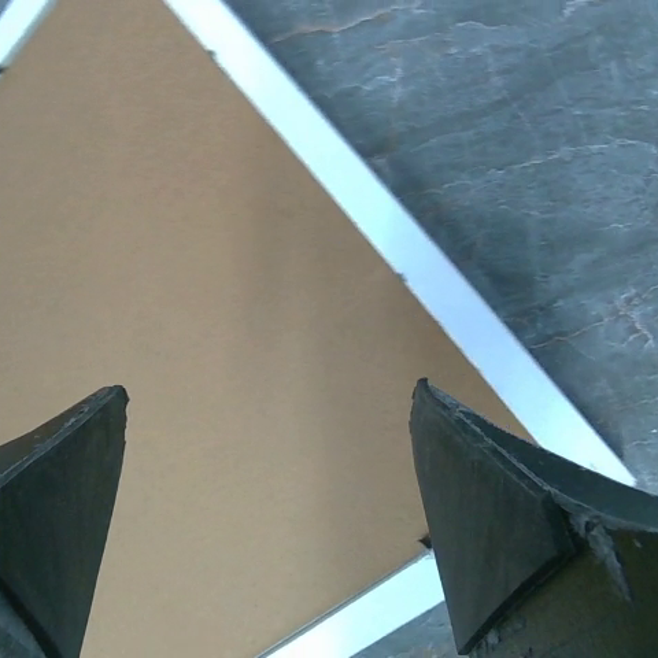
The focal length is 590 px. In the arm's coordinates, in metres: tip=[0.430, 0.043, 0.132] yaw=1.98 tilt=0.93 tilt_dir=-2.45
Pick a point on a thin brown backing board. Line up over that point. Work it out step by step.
Thin brown backing board: at (119, 247)
Going straight down, the gripper lands at: (363, 367)
Gap right in the image ≈ -0.123 m
Gap up in the image ≈ 0.058 m
Image right, in the arm's axes = (cos(yaw), sin(yaw)) = (cos(1.98), sin(1.98)) = (-0.398, 0.917)
Image up, in the arm's axes = (-sin(yaw), cos(yaw)) = (-0.917, -0.398)
Move = gap right × image right + gap up × image up = -0.123 × (-0.398, 0.917) + 0.058 × (-0.917, -0.398) = (-0.004, -0.136) m
Target = tip + move = (0.430, 0.043) + (-0.004, -0.136) = (0.426, -0.093) m
Distance to move = √((-0.004)² + (-0.136)²) = 0.136 m
Lined up before the move (within 0.02 m)? 0.136 ≥ 0.02, so no
